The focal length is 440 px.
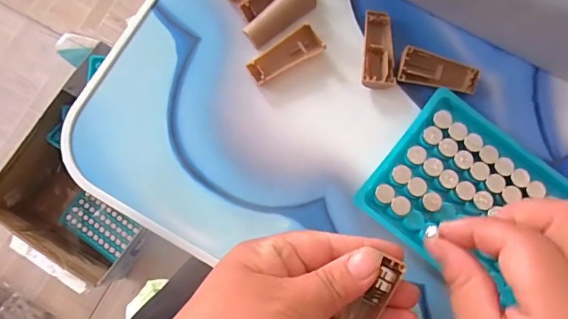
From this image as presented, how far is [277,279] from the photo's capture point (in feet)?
0.676

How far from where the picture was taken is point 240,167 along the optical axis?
27.2 centimetres

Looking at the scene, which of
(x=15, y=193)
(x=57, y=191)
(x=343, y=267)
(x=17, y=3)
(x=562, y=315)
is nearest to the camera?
(x=562, y=315)

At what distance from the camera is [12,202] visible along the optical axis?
27.07 inches

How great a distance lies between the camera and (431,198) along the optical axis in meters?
0.260

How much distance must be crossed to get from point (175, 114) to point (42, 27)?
2.485ft

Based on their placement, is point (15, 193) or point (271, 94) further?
point (15, 193)

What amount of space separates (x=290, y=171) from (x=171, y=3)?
0.136 metres

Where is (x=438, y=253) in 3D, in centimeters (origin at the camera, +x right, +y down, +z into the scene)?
(7.7, 4.7, 22.1)

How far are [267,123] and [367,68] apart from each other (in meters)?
0.071

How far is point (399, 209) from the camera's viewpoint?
260 mm

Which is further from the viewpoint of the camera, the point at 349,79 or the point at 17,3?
the point at 17,3

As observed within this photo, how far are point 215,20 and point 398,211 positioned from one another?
16.7 cm

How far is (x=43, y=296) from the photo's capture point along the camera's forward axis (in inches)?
29.52

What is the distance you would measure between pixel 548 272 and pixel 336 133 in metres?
0.138

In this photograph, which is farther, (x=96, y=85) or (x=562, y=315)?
(x=96, y=85)

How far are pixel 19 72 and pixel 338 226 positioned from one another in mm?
834

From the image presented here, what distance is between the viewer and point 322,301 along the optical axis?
203 mm

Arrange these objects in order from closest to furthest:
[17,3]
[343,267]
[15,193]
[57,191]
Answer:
1. [343,267]
2. [15,193]
3. [57,191]
4. [17,3]

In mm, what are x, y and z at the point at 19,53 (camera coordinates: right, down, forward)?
(-511, -206, 855)

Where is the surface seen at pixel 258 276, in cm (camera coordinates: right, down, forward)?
(-1.2, 5.5, 20.7)

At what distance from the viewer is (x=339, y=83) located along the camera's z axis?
286 millimetres

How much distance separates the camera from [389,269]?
224 millimetres
